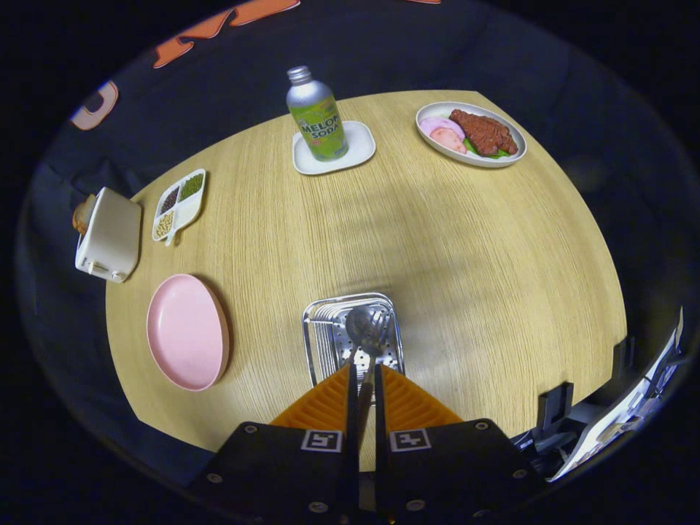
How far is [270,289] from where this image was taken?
30.2cm

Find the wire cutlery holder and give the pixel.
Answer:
(322, 328)

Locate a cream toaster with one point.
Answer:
[109, 235]

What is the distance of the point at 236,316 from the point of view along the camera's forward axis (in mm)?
300

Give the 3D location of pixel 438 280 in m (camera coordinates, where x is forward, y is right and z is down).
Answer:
(0.264, 0.103, 0.023)

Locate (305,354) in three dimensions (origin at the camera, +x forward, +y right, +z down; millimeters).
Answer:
(265, -56, 127)

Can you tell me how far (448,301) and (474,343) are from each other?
0.066 m

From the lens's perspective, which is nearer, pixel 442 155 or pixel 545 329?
pixel 545 329

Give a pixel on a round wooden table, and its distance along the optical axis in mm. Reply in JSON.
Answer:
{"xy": [461, 262], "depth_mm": 266}

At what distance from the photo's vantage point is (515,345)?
21.7cm

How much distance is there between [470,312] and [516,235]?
0.448 feet

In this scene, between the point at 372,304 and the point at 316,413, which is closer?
the point at 316,413

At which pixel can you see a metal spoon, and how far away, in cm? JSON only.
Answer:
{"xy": [359, 326], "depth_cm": 24.9}

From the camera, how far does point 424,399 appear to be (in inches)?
3.55

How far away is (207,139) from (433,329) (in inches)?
30.95

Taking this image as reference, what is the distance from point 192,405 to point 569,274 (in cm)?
63.8

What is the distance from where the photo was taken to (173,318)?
1.026 feet

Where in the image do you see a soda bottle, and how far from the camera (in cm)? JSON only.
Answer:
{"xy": [317, 117], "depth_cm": 25.4}

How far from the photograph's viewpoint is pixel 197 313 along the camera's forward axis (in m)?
0.305

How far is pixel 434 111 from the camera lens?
0.349 m

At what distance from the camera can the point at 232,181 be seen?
1.302 feet

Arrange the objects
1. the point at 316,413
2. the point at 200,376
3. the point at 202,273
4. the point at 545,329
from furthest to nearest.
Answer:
the point at 202,273
the point at 200,376
the point at 545,329
the point at 316,413

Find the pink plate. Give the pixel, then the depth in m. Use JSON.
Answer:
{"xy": [186, 332], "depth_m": 0.302}
